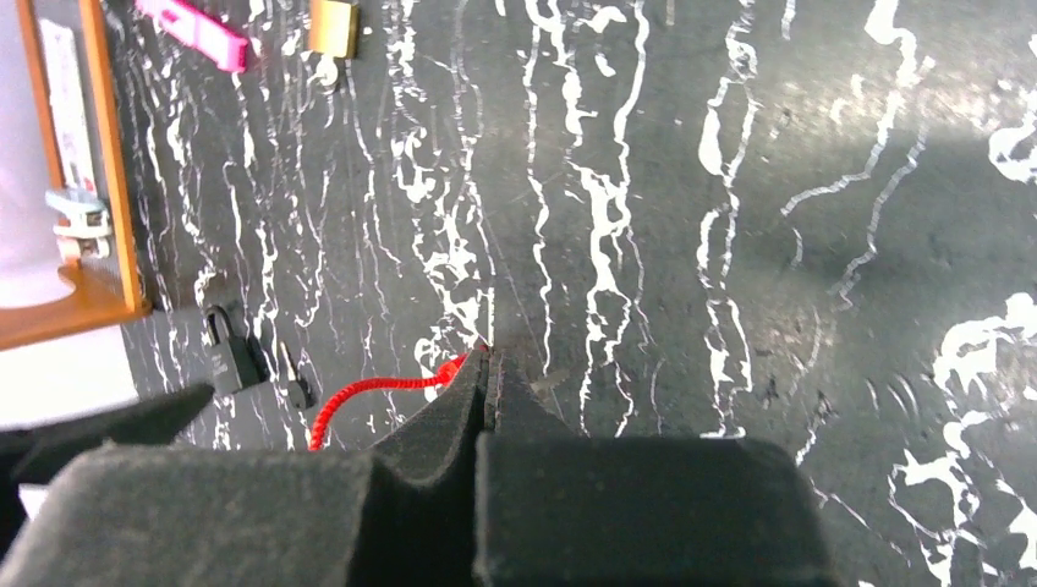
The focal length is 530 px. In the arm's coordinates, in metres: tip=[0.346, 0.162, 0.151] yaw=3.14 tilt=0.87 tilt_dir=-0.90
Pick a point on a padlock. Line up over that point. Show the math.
Padlock: pixel (231, 345)
Spot straight below the gripper: (666, 282)
Error right in the image ~ -0.402 m
Error up in the image ~ -0.102 m
Image right, in the arm's axes = (cos(yaw), sin(yaw)) = (cos(3.14), sin(3.14)) = (-1.000, 0.002)
Image up, in the arm's axes = (-sin(yaw), cos(yaw)) = (-0.002, -1.000)
Move = error right * image right + error up * image up = -0.402 * (-1.000, 0.002) + (-0.102) * (-0.002, -1.000) = (0.402, 0.101) m
Goal = tip + move = (0.346, 0.162) + (0.402, 0.101) = (0.748, 0.263) m
Distance to move = sqrt(0.402**2 + 0.101**2) = 0.414 m
Already lined up (within 0.02 m)? 0.414 >= 0.02, so no
